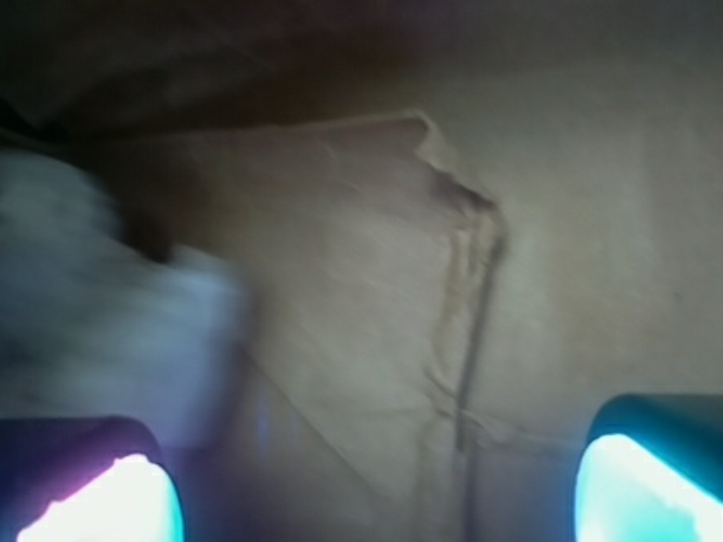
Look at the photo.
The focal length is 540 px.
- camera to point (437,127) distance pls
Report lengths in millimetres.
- approximately 104 millimetres
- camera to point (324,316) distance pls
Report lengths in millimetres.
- approximately 102 millimetres
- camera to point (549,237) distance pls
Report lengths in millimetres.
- approximately 99 millimetres
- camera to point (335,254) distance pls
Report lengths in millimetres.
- approximately 103 millimetres
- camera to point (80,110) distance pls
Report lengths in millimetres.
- approximately 103 millimetres
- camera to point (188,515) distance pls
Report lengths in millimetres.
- approximately 102 millimetres
